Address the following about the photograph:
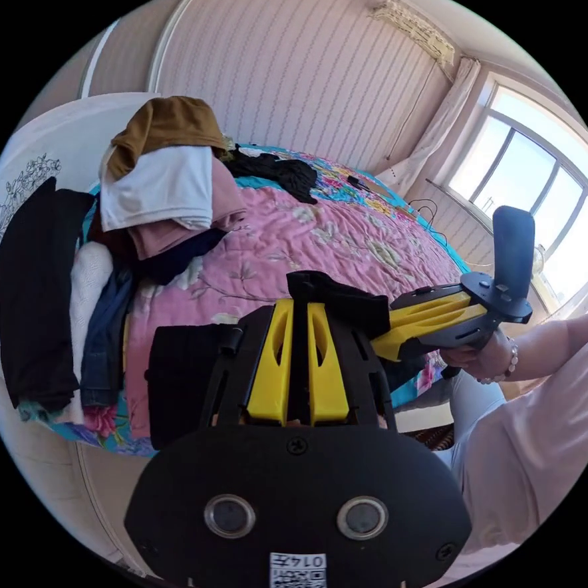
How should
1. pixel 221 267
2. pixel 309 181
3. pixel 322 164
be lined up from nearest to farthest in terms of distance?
pixel 221 267 < pixel 309 181 < pixel 322 164

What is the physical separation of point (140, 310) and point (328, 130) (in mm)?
2318

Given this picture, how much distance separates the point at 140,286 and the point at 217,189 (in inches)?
11.51

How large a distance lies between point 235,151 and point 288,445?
1.561 metres

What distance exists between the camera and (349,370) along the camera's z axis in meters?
0.074

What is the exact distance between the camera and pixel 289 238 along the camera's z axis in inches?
24.59

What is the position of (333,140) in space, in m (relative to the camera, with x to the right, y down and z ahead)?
(0.423, -1.746, 1.676)

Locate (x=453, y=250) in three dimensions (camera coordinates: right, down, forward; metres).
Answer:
(1.355, -0.383, 1.216)

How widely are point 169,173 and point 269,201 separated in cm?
52.5

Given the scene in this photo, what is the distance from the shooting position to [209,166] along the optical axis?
1.093 ft

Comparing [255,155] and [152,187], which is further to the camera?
[255,155]

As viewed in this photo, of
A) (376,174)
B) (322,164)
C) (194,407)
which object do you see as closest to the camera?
(194,407)

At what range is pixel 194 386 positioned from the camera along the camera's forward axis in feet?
0.889

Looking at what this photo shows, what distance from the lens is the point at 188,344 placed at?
1.010 ft

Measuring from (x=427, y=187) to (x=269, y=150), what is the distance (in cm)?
199.3

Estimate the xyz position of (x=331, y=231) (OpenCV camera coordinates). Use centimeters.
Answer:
(15.8, -26.7, 76.3)

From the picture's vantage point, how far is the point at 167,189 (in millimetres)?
275

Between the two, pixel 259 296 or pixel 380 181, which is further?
pixel 380 181

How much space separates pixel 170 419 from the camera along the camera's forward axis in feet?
0.755

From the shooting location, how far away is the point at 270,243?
58.3 centimetres

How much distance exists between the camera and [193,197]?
0.990 ft

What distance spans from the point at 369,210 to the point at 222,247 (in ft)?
3.107

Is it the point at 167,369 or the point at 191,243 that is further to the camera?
the point at 191,243
